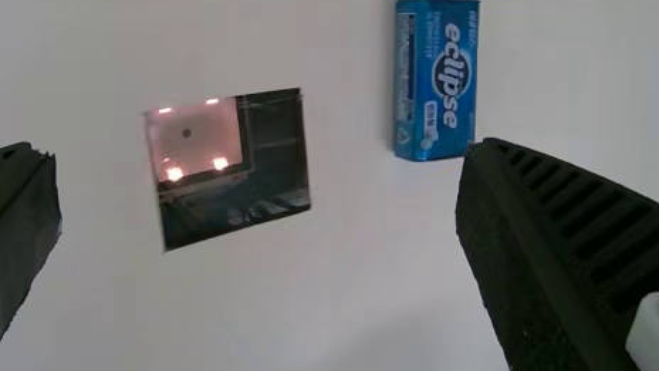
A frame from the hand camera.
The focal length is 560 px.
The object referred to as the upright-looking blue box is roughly 7.5 cm long.
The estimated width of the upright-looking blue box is 3.8 cm.
